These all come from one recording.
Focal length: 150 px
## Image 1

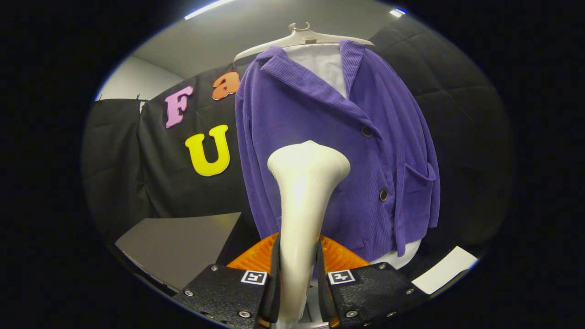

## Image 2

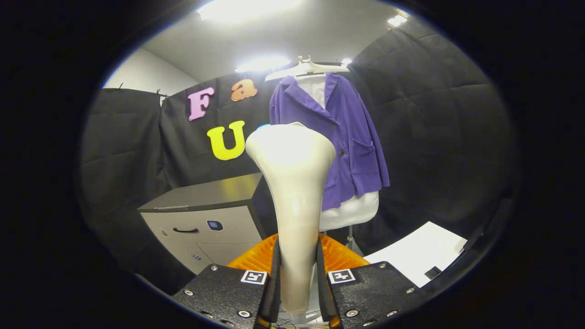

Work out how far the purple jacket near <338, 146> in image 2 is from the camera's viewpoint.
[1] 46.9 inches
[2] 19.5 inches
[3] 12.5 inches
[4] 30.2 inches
[2] 19.5 inches

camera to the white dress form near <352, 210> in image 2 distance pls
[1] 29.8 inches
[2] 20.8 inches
[2] 20.8 inches

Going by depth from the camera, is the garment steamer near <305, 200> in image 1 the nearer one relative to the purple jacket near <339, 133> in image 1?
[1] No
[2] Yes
[2] Yes

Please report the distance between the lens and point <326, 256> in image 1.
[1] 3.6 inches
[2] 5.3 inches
[1] 3.6 inches

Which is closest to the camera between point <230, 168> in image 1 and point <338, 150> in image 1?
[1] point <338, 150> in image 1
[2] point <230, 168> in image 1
[1] point <338, 150> in image 1

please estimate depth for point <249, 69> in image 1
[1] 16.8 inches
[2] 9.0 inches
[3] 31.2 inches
[2] 9.0 inches

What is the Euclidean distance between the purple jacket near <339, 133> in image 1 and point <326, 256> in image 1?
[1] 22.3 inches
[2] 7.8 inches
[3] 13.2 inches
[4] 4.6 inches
[2] 7.8 inches

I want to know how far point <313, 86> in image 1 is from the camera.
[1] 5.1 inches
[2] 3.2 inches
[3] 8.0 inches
[3] 8.0 inches

